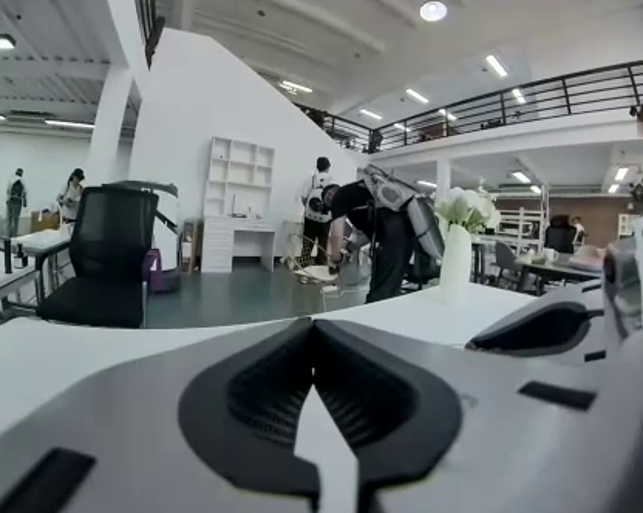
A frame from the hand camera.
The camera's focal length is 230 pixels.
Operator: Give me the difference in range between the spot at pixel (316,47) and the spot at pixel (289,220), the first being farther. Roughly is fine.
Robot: 1.6 m
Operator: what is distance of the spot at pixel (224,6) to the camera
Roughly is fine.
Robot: 3.8 m
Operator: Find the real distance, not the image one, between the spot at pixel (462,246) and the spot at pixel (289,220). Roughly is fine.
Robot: 3.7 m
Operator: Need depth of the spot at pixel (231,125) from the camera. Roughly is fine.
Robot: 3.3 m
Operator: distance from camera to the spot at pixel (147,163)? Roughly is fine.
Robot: 2.8 m
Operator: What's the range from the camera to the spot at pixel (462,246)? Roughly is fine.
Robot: 0.6 m
